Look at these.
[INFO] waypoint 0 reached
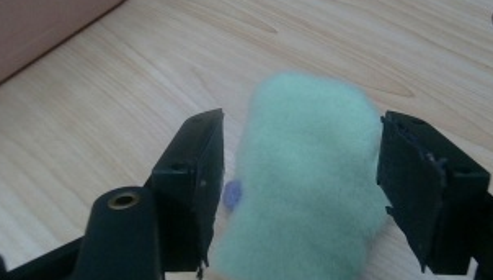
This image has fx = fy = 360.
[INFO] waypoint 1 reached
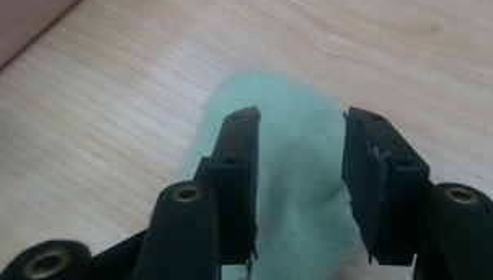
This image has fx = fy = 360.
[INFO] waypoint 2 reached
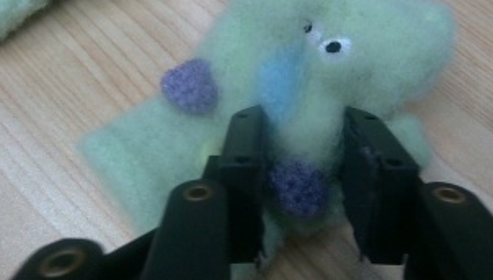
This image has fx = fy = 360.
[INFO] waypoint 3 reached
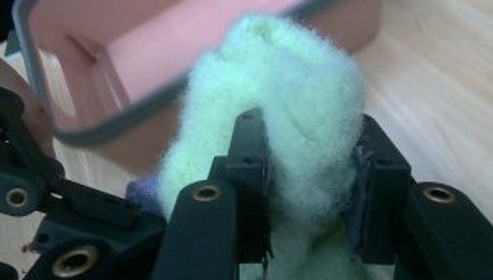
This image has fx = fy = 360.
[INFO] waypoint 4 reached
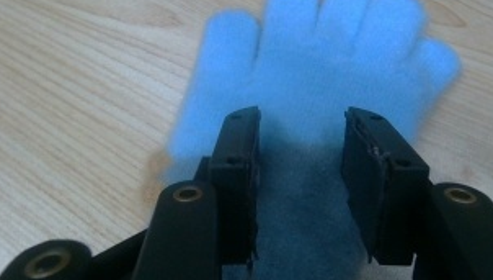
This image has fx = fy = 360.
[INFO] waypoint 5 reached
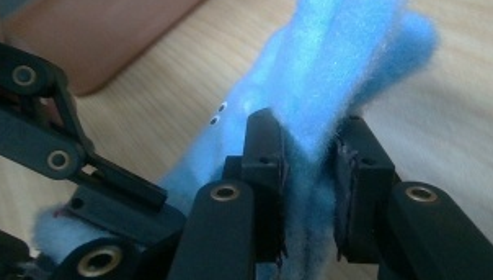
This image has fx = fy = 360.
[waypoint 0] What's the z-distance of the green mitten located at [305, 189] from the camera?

~15.9 cm

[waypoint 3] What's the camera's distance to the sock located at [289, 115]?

~8.5 cm

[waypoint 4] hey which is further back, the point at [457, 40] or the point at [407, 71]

the point at [457, 40]

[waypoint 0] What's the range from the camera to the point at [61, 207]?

~18.5 cm

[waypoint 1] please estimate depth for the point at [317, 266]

~11.3 cm

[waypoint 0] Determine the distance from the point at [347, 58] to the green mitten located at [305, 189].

~10.5 cm

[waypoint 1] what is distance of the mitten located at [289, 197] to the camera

~12.5 cm

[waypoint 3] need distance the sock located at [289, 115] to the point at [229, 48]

~2.3 cm

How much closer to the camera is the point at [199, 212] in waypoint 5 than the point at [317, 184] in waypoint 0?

9.4 cm

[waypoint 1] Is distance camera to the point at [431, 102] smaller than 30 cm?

yes

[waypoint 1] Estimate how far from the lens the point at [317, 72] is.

~18.1 cm

